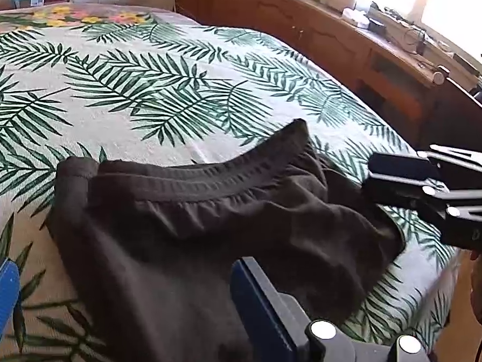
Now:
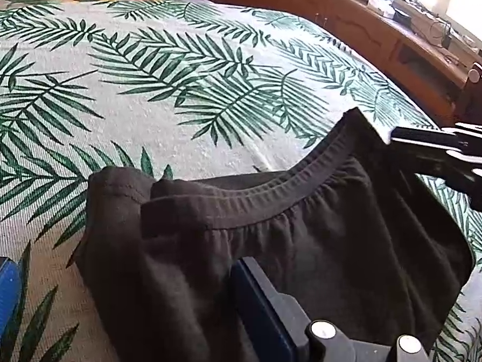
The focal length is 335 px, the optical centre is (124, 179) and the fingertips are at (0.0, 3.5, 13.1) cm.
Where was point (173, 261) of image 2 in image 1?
[113, 222]
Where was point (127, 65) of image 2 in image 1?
[95, 82]
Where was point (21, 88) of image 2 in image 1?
[7, 102]
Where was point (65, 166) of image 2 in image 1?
[41, 161]
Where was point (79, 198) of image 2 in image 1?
[50, 183]
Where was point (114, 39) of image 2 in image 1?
[86, 60]
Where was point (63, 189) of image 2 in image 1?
[39, 177]
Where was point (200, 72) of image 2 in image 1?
[155, 87]
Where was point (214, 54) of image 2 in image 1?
[170, 71]
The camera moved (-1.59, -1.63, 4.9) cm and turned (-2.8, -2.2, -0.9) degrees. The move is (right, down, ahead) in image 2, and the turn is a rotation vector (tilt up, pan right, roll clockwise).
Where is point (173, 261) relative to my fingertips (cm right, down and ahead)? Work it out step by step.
In image 1: (113, 222)
Lens distortion: small
Without the rotation = (113, 222) rotated by (2.8, 2.2, 0.9) degrees = (125, 205)
Parallax in y = 205 − 261 = -56 px
Pixels from centre = 205 − 179 = 26 px
Depth = (focal length × move down − pixels from centre × move ahead) ÷ parallax = (335 × (-1.63) − 26 × 4.9) ÷ (-56) = (-546.05 − 127.4) ÷ (-56) = -673.45 ÷ (-56) = 12.0 cm
Right of the camera = (x − centre x) × depth ÷ focal length = (173 − 124) × 12.0 ÷ 335 = 1.8 cm
Down from the camera = (y − centre y) × depth ÷ focal length = (261 − 179) × 12.0 ÷ 335 = 2.9 cm
From the fingertips = (right, down, depth) − fingertips = (1.8, 2.9, 12.0) − (0.0, 3.5, 13.1) = (1.8, -0.6, -1.1) cm
If I closed now, would that point be between the fingertips? yes
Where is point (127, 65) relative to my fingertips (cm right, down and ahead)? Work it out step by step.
In image 1: (95, 82)
Lens distortion: too large to triangulate
Estimated depth ≈ 23.5 cm
Right of the camera ≈ 0.3 cm
Down from the camera ≈ -8.4 cm
From the fingertips = (right, down, depth) − fingertips = (0.3, -8.4, 23.5) − (0.0, 3.5, 13.1) = (0.3, -11.9, 10.4) cm
If I closed now, would that point be between the fingertips? no
